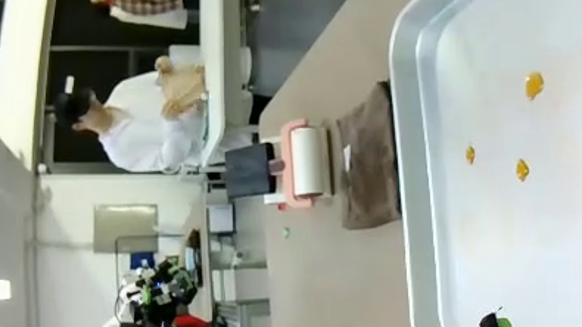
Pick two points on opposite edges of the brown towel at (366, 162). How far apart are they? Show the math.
Actual span ≈ 15.7 cm
Endpoints: (362, 103), (372, 225)
Span in pixels = sqrt((372 - 362)^2 + (225 - 103)^2) = 122 px
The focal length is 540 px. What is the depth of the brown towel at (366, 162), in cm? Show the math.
Depth = focal length * actual span / span in pixels = 540 * 15.7 / 122 = 69.5 cm
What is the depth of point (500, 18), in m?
0.424
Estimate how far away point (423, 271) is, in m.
0.525
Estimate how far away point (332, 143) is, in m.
0.827
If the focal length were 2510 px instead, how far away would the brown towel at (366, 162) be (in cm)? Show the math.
Depth = focal length * actual span / span in pixels = 2510 * 15.7 / 122 = 323.0 cm
